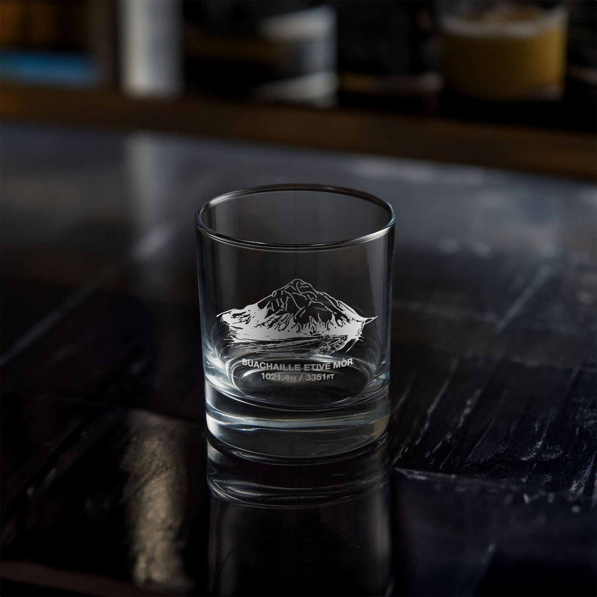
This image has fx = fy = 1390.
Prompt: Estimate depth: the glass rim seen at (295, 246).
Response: 536 mm

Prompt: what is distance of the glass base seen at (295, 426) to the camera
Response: 560 mm

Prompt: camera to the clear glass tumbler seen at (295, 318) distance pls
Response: 549 mm

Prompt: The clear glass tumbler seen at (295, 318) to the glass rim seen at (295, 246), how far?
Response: 31 mm

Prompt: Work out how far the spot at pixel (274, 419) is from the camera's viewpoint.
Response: 558 mm

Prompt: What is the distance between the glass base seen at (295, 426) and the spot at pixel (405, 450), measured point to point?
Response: 60 mm

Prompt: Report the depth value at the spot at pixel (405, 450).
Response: 595 mm

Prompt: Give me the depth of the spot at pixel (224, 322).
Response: 558 mm

